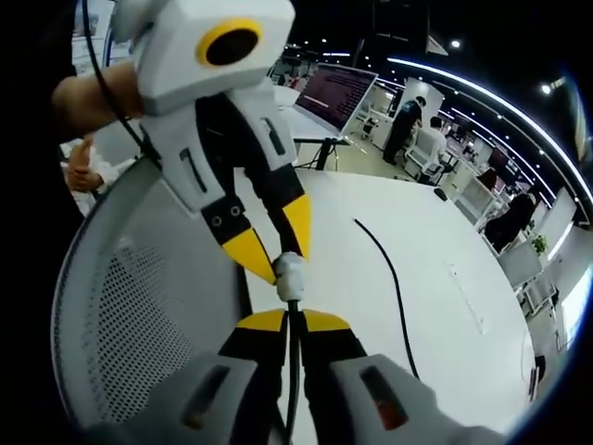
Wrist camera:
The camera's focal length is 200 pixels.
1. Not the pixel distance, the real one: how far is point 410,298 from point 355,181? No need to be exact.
About 46 cm
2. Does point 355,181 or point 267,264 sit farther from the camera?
Point 355,181
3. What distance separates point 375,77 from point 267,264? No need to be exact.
About 60 cm
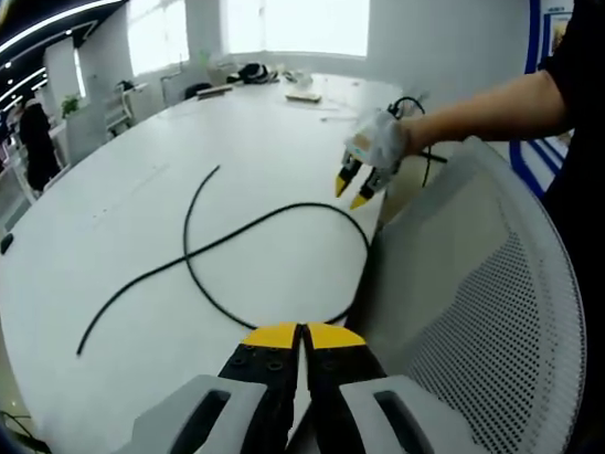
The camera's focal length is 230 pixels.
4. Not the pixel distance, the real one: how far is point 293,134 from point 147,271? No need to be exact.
About 56 cm
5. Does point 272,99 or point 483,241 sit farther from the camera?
Point 272,99
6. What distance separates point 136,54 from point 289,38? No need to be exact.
About 286 cm
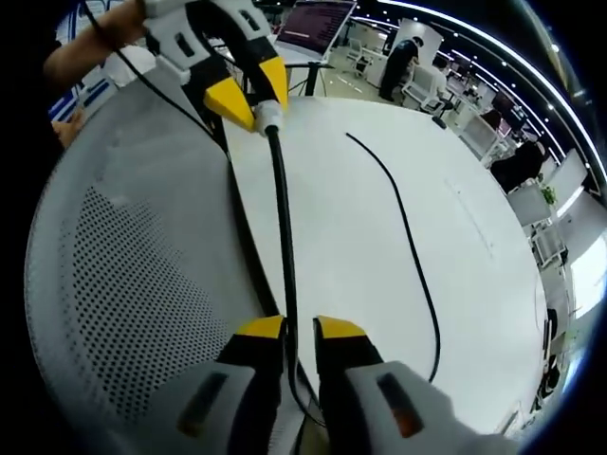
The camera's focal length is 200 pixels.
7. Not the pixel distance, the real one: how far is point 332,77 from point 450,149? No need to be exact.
About 373 cm
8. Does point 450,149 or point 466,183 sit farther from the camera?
Point 450,149
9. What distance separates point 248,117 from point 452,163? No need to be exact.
About 78 cm
